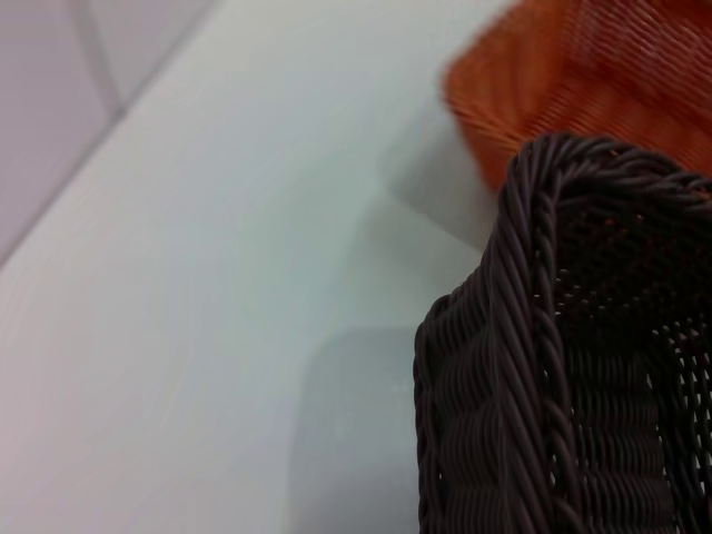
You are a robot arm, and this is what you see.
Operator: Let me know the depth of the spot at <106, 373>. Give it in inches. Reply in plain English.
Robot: Relative to the camera, the spot at <106, 373> sits at a depth of 15.9 inches.
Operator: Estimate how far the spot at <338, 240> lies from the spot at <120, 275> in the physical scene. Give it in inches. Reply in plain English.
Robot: The 3D distance between the spot at <120, 275> and the spot at <338, 240> comes to 5.6 inches.
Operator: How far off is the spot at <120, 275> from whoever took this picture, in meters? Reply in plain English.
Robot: The z-distance from the camera to the spot at <120, 275> is 0.440 meters.
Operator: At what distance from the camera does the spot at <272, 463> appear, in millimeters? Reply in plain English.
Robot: The spot at <272, 463> has a depth from the camera of 370 millimeters.
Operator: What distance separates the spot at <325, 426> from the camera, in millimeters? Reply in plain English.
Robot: The estimated depth of the spot at <325, 426> from the camera is 380 millimeters.
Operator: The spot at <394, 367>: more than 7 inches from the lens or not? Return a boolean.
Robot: True
